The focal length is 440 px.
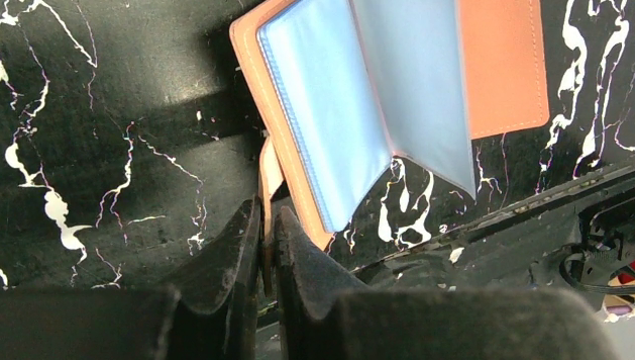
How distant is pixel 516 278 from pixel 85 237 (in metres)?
0.308

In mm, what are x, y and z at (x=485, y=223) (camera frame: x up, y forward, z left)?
(-30, 310, -113)

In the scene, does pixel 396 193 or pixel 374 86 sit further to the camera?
pixel 396 193

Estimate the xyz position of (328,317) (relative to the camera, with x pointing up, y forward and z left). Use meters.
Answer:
(-0.012, 0.040, -0.001)

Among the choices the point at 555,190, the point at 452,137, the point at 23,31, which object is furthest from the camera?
the point at 555,190

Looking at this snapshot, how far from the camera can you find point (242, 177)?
0.208 metres

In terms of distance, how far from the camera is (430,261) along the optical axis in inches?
11.69

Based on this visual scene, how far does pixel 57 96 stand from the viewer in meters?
0.157

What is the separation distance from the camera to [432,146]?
20.2 cm

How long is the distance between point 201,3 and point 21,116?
0.083m

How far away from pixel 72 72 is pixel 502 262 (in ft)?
1.009

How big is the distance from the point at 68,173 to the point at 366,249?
16.7cm

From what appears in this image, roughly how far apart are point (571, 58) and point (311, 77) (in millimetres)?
206

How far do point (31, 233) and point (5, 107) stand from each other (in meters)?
0.053

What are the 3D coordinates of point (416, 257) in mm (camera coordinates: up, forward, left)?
(-49, 289, -62)

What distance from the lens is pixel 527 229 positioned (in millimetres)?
336

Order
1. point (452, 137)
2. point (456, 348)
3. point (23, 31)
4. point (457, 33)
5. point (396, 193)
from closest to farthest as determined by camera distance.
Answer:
point (456, 348) < point (23, 31) < point (457, 33) < point (452, 137) < point (396, 193)

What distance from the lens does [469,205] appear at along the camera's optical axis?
294 mm

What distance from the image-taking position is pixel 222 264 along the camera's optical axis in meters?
0.092

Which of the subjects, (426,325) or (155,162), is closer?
(426,325)

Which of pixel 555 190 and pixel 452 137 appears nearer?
pixel 452 137

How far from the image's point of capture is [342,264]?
0.259 meters

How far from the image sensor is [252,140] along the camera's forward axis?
204 mm
